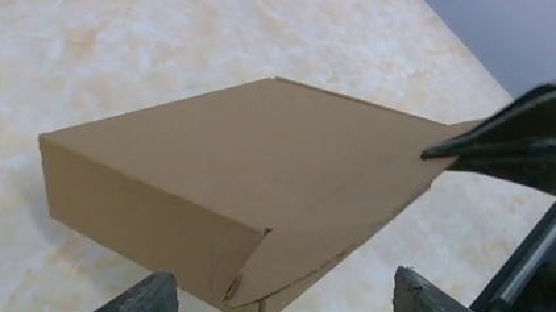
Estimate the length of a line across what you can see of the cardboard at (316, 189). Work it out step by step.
Physical size: about 21.4 cm
Opposite edges: (100, 243), (436, 160)
Size in the image = sqrt((436 - 100)^2 + (243 - 160)^2) = 346 px
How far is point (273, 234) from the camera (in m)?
0.244
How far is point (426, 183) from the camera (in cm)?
28.5
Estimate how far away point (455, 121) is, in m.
0.694
